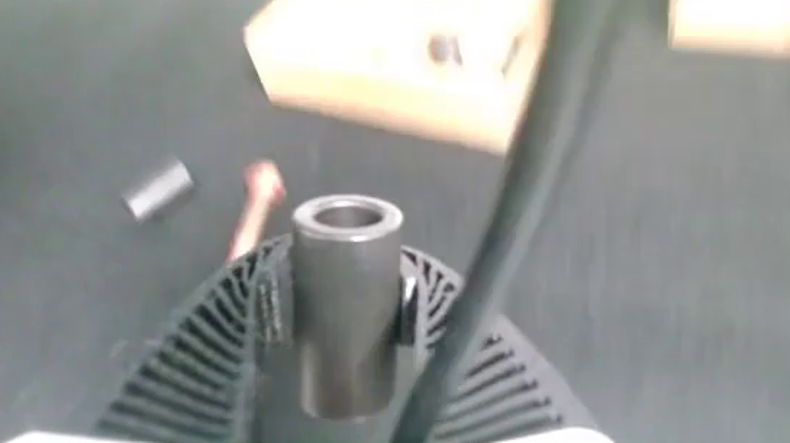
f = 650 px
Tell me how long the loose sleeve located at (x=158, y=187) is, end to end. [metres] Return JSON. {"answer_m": 0.037}
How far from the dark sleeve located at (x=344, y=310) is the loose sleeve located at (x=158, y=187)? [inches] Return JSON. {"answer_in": 10.8}
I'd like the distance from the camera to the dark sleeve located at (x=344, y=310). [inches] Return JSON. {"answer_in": 4.4}
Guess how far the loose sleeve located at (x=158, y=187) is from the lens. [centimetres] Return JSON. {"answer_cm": 35.9}
